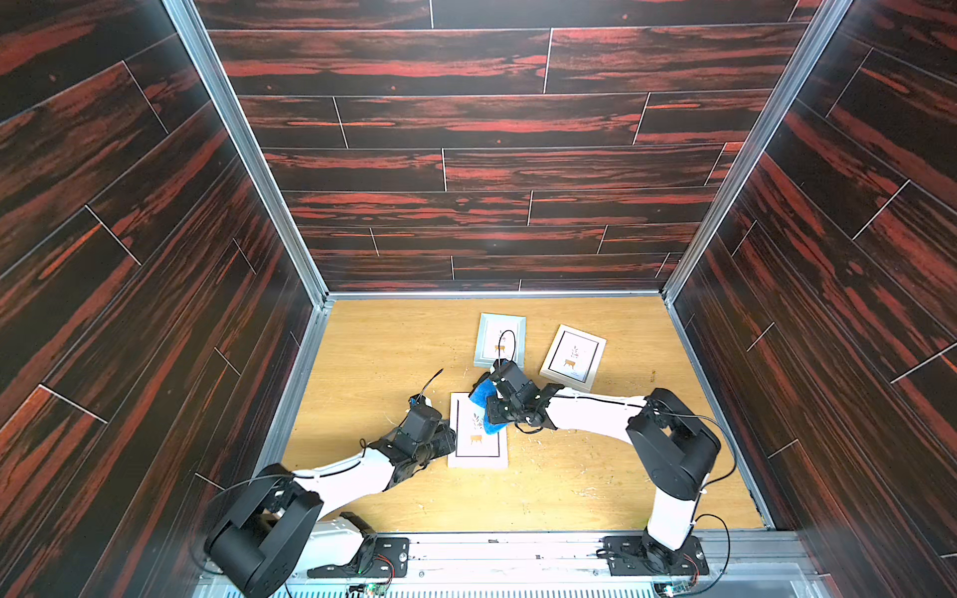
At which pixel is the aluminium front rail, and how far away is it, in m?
(461, 564), 0.751 m
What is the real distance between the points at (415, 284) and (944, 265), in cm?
113.3
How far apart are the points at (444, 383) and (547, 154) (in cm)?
64.4
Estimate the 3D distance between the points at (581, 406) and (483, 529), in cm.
39.9
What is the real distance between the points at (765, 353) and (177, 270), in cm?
124.5
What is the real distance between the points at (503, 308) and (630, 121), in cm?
60.6
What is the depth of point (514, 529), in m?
0.785
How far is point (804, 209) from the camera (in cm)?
74.2
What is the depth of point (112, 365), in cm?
55.5
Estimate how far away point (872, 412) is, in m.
0.618
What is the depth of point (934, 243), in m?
0.529
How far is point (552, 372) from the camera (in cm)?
101.6
